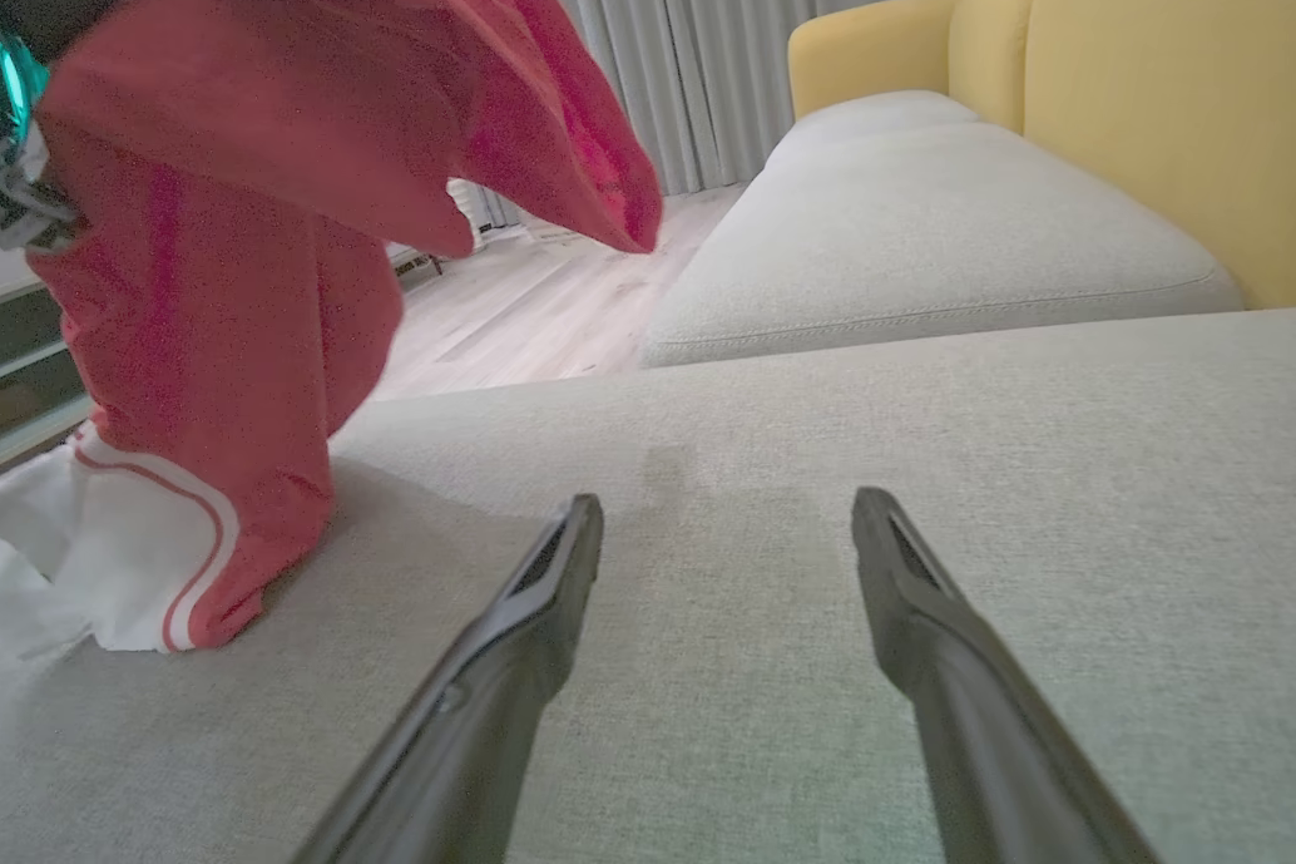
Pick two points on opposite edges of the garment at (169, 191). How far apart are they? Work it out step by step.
True size ≈ 16.4 cm
Edge pixels: (54, 67), (362, 399)
Size in pixels = √((362 - 54)² + (399 - 67)²) = 453 px
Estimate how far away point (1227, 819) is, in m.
0.14
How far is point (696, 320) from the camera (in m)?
0.62
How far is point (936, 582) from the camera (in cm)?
8.7
